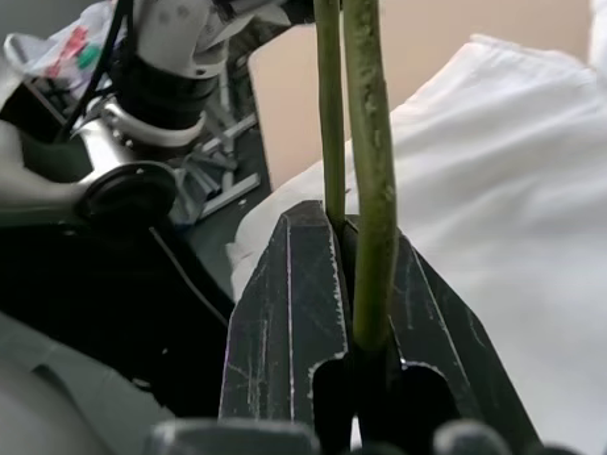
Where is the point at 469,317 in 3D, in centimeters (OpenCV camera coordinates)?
(2.1, 1.1, 6.6)

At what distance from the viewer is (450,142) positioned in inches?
12.94

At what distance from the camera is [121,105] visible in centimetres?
31.4

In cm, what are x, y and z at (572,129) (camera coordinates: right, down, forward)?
(14.4, -5.3, 27.7)

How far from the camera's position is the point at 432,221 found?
0.30m

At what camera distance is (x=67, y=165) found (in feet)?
1.08

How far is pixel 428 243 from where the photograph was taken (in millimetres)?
296

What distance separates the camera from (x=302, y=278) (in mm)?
68

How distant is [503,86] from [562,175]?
89mm

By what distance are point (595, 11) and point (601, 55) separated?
51 mm

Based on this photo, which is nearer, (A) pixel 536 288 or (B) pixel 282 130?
(A) pixel 536 288

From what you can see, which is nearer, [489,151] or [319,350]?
[319,350]

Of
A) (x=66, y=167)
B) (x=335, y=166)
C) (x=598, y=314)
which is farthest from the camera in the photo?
(x=66, y=167)

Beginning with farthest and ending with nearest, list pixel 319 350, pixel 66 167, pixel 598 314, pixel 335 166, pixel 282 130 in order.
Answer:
1. pixel 282 130
2. pixel 66 167
3. pixel 598 314
4. pixel 335 166
5. pixel 319 350

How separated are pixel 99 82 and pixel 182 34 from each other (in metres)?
0.08

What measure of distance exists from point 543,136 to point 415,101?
112 mm

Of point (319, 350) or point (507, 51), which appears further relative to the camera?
point (507, 51)

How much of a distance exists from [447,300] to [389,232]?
0.57 inches

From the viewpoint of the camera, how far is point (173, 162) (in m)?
0.35

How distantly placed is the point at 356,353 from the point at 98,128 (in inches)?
12.24

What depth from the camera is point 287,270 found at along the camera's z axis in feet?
0.23

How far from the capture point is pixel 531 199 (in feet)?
0.89

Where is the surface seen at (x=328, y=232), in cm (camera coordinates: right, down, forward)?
(0.4, 0.1, 7.5)
